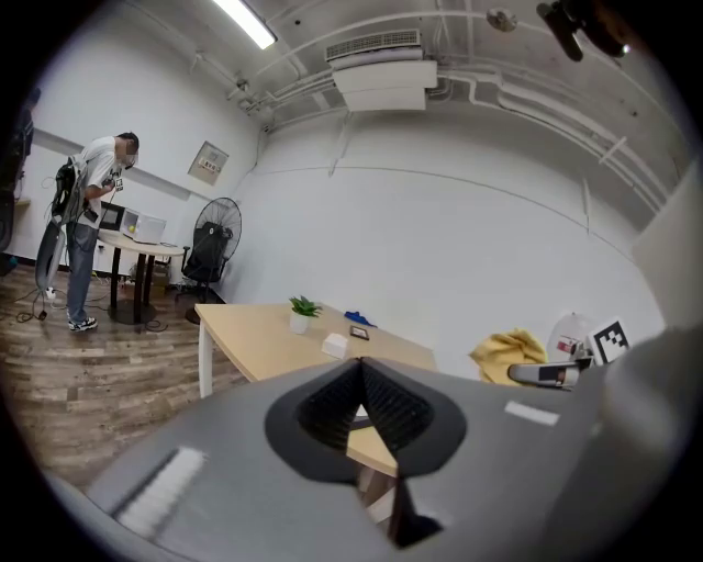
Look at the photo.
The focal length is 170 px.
Comparing how far the spot at pixel (498, 190) and the spot at pixel (242, 150) are from the camera, the farther is the spot at pixel (242, 150).
A straight line from the spot at pixel (444, 201) to the spot at pixel (360, 171) would be 0.88 m long.
The real-world distance between the spot at pixel (212, 213) and the spot at pixel (313, 200) is approximately 1.30 m.
Looking through the camera, the spot at pixel (360, 171) is about 1.50 m away.
The camera is separated from the spot at pixel (444, 201) by 1.17 m.
The photo places the spot at pixel (212, 213) at a depth of 1.58 m.
